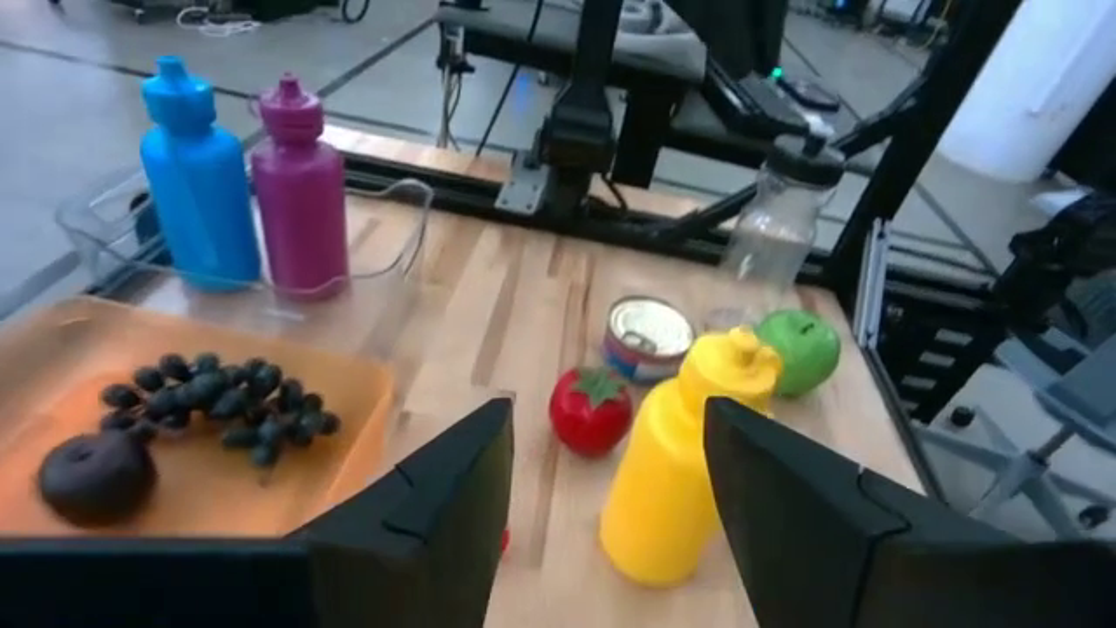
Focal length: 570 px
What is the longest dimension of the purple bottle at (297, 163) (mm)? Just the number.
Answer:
196
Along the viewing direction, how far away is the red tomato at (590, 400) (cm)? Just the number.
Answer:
42.2
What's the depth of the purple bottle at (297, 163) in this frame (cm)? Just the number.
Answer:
46.3
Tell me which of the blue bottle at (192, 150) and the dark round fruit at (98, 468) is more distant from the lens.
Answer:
blue bottle
